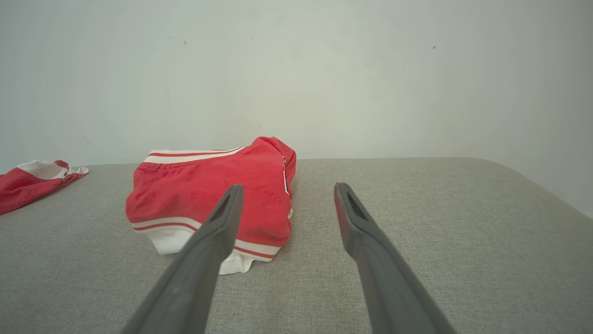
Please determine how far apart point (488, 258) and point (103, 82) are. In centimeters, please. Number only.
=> 88.5
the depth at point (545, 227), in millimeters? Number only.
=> 255
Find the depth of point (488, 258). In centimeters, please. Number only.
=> 22.2
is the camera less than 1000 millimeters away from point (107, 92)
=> Yes
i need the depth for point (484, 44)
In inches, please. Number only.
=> 18.7
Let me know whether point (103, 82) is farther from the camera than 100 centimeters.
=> No
